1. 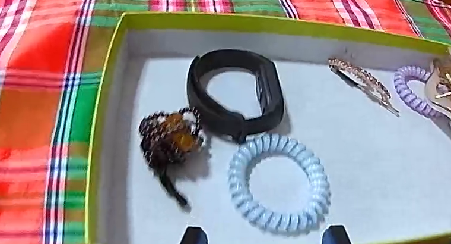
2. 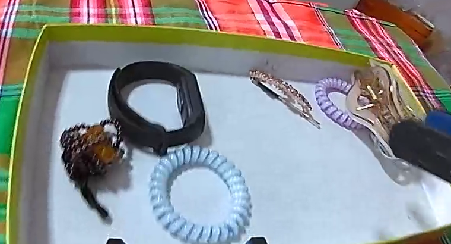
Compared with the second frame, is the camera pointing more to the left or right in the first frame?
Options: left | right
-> left
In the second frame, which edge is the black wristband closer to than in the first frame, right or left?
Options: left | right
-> left
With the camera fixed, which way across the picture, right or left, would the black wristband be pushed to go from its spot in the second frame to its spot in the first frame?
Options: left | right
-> right
